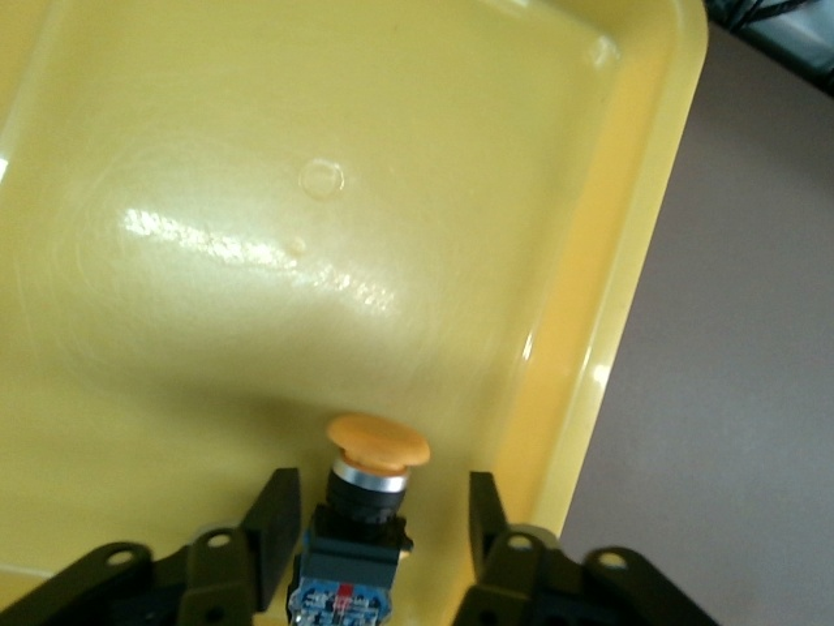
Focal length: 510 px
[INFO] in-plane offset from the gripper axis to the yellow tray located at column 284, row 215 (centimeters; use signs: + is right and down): (-4.2, -9.4)
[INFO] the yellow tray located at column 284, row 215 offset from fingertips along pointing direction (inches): 1.8
